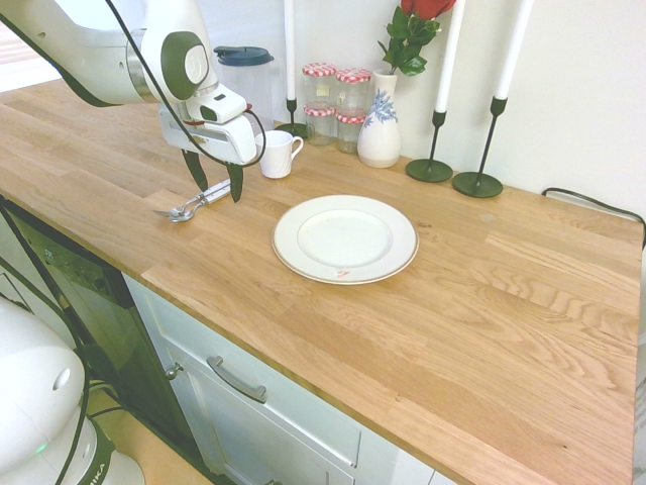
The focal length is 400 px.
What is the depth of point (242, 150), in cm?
65.8
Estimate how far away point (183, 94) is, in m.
0.538
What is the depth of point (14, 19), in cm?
41.0
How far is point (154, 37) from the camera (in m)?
0.502
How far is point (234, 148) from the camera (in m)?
0.659
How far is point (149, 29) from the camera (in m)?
0.511
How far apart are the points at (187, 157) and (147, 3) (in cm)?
27.5
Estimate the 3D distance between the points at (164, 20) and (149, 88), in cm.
9.1
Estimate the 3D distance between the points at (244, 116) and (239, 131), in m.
0.032
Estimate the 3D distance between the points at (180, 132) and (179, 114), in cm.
7.4
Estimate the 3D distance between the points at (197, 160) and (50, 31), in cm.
33.2
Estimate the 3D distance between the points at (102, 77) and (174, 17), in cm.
12.4
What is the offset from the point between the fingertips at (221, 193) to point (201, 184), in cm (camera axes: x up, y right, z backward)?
1.8, -4.0, 0.0
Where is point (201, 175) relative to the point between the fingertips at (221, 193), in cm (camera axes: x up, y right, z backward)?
3.5, -3.8, 0.7
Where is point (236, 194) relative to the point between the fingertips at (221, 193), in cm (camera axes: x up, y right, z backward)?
-0.6, 3.8, 3.7
